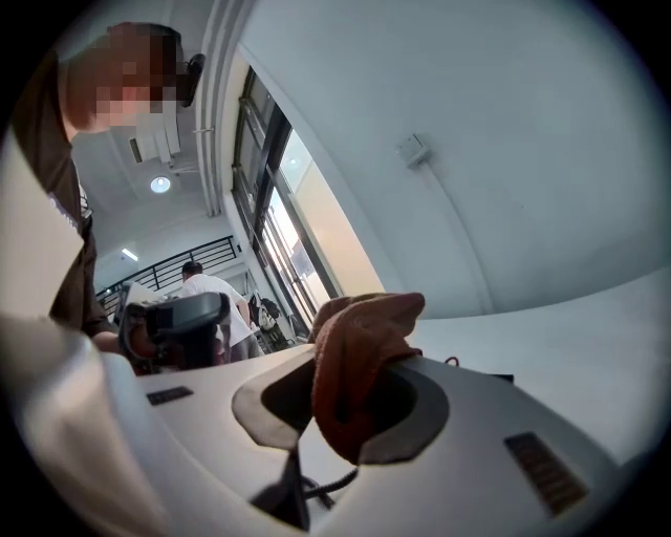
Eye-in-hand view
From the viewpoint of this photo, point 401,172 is 43.5cm away.
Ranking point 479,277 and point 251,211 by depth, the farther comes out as point 251,211.
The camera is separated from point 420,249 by 48.3cm.
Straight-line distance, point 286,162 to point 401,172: 153.3cm.
